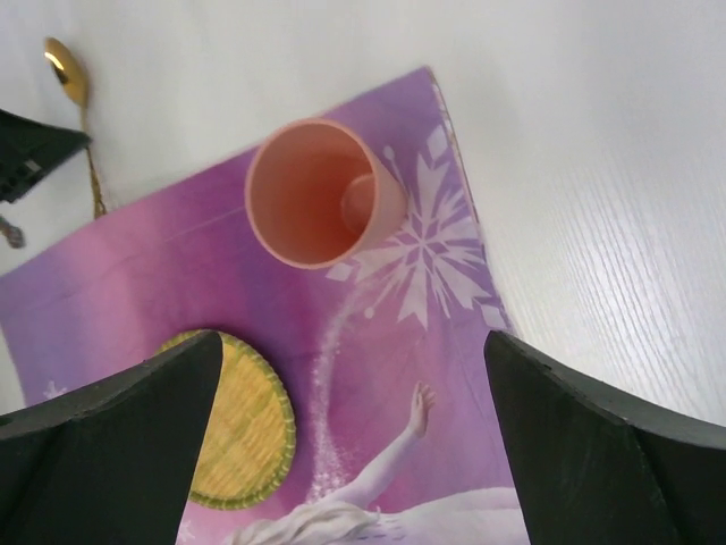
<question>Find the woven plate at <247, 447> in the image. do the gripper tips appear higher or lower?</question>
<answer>Higher.</answer>
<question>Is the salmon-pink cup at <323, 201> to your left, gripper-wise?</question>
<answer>Yes.</answer>
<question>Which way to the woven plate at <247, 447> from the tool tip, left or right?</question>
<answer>left</answer>
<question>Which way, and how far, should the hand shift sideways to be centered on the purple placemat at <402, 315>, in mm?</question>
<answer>37 to the right</answer>
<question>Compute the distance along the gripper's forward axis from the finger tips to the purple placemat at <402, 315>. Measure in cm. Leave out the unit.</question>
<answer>13.8</answer>
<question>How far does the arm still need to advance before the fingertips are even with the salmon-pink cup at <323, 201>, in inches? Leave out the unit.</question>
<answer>7.7</answer>
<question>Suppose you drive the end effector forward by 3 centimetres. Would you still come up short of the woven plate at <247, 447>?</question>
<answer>Yes.</answer>
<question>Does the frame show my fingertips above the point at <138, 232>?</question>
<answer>No.</answer>
